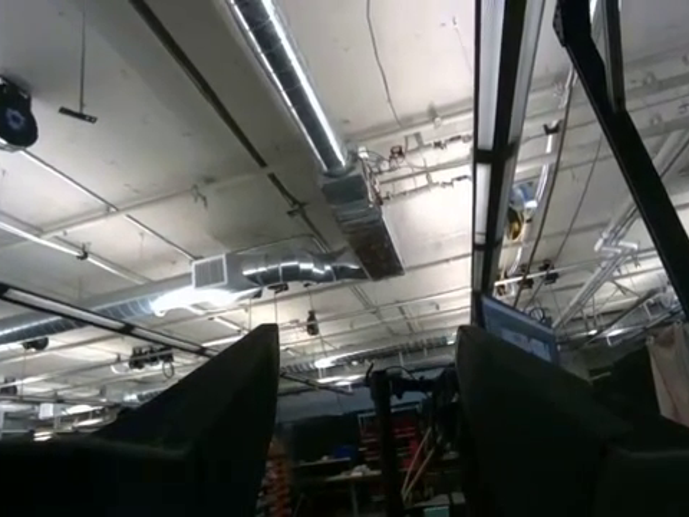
Let me know the depth of pixel (416, 135).
roughly 2.44m
Would you say pixel (270, 160) or pixel (75, 388) is farther from the camera?
pixel (75, 388)
Can you tell how far pixel (686, 137) is from the camera?
roughly 2.67m
